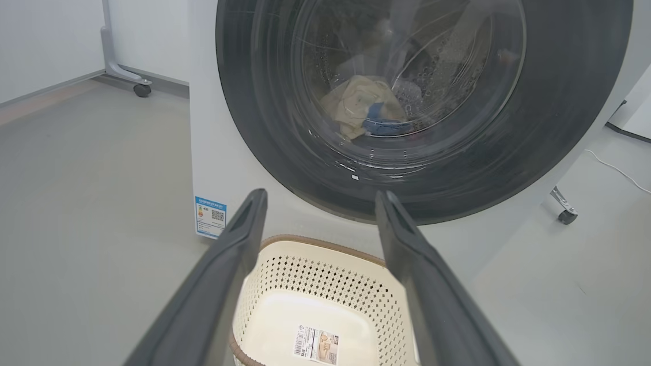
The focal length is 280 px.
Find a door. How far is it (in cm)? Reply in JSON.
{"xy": [556, 100], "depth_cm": 32.7}
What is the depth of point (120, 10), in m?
1.025
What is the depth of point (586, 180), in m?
1.344
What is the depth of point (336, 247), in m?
0.511
